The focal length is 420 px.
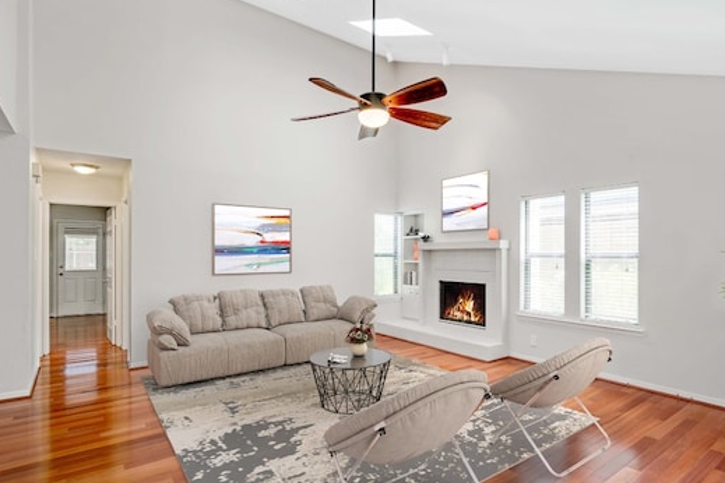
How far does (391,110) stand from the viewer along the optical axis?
12.4 feet

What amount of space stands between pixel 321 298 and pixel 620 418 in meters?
3.87

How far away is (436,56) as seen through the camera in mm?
5871

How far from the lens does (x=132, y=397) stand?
4189 millimetres

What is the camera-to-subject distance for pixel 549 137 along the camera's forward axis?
5.12 m

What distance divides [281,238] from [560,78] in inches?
165

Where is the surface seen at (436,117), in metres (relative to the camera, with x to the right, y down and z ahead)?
(0.67, -1.10, 3.82)

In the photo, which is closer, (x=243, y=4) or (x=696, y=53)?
(x=696, y=53)

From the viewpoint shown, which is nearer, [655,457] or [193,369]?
[655,457]

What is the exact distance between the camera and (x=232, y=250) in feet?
19.2

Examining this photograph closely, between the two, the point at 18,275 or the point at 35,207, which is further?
the point at 35,207

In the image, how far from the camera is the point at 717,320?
3.67 metres

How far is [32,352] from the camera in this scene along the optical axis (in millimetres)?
4627

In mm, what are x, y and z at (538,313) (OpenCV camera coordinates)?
(2237, 915, 5241)

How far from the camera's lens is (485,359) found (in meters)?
5.31

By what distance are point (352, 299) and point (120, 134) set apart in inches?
137

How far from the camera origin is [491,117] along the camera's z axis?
19.2ft

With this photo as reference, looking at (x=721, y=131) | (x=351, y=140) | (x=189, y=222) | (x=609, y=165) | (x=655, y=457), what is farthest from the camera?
(x=351, y=140)

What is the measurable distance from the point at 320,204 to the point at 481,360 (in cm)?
332

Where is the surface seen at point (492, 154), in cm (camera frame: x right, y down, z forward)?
(181, -120, 585)

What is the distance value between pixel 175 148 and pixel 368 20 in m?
2.84

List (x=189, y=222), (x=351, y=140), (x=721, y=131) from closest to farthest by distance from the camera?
(x=721, y=131), (x=189, y=222), (x=351, y=140)

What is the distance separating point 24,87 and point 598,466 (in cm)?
600
